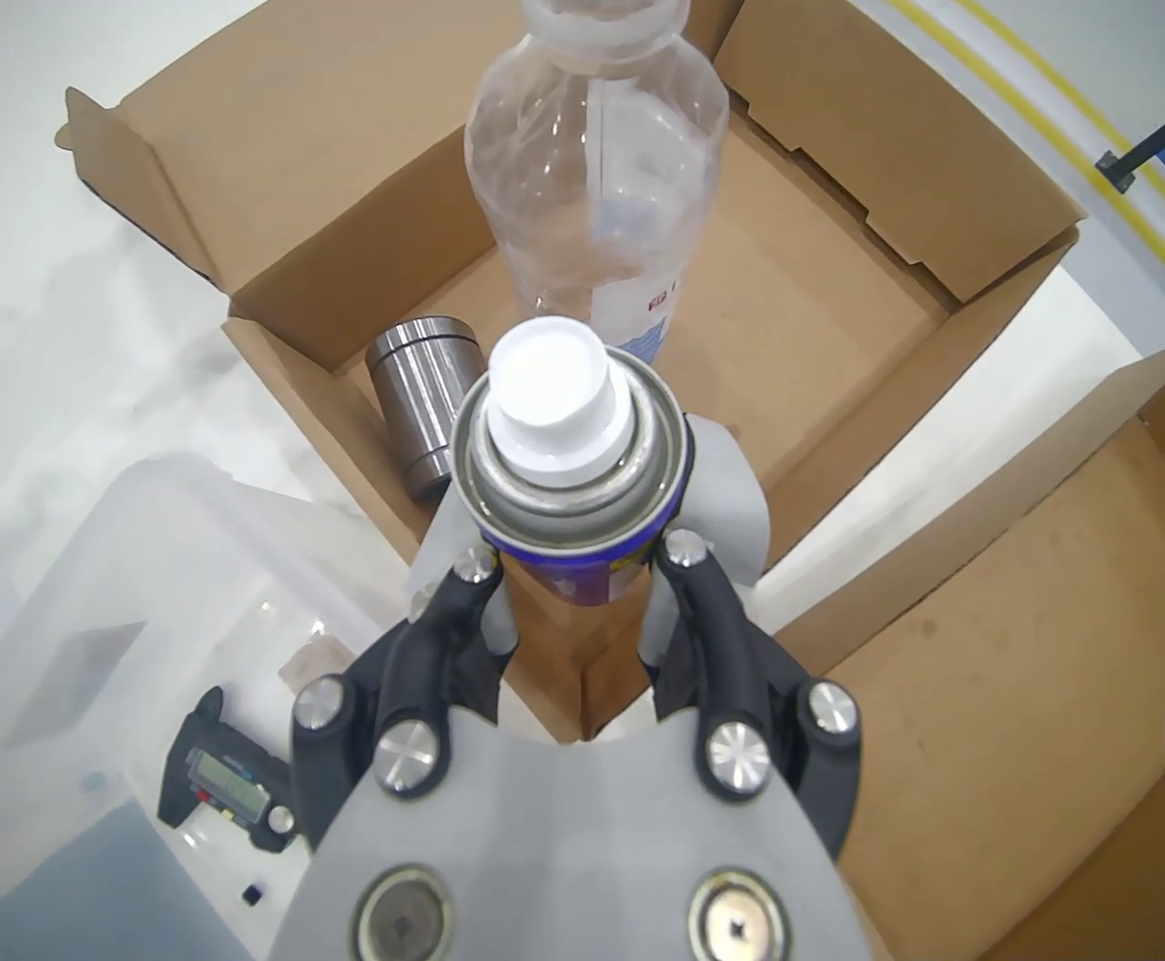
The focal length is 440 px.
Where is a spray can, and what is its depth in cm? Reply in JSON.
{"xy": [566, 475], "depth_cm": 6.9}
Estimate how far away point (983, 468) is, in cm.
22.4
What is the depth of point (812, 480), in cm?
19.3
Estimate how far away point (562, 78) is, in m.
0.081
